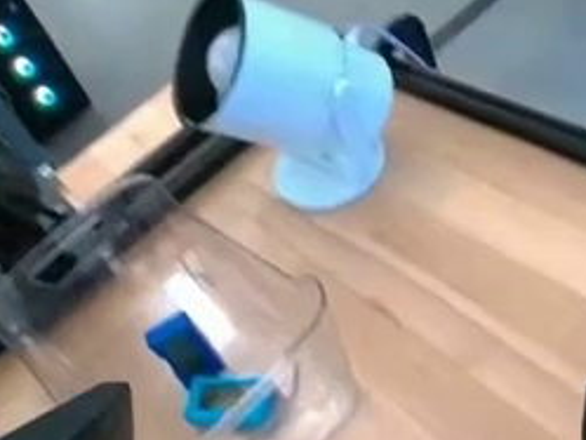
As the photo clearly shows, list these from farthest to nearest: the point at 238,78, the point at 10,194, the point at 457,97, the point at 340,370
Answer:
the point at 457,97, the point at 10,194, the point at 238,78, the point at 340,370

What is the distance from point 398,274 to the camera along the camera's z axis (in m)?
0.59

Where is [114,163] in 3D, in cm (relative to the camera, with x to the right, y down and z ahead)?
(-19.4, -6.0, 83.8)

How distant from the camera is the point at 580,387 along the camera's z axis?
0.47 m

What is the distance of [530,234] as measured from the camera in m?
0.57

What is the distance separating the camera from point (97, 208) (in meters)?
0.70

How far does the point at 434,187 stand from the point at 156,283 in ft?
0.85

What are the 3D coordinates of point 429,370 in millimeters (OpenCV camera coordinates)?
(94, 104, 520)

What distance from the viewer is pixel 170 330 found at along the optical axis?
54.4cm

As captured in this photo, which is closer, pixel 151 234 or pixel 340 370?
pixel 340 370

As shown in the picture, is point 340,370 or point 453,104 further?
point 453,104

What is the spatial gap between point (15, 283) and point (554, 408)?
1.492 ft

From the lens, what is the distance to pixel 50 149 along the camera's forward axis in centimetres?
264.3

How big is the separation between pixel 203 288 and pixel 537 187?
28.7cm

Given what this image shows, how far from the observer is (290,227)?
0.67 m

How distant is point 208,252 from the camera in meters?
0.68

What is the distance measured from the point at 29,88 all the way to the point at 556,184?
231.3 cm

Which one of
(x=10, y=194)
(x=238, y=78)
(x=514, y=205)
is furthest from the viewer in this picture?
(x=10, y=194)

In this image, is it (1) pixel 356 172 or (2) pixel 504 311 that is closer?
(2) pixel 504 311

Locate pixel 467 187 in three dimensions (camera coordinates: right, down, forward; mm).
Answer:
(142, -26, 626)

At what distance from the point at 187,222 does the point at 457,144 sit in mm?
256

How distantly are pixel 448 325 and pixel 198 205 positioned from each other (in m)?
0.30

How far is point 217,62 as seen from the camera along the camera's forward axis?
0.60 m
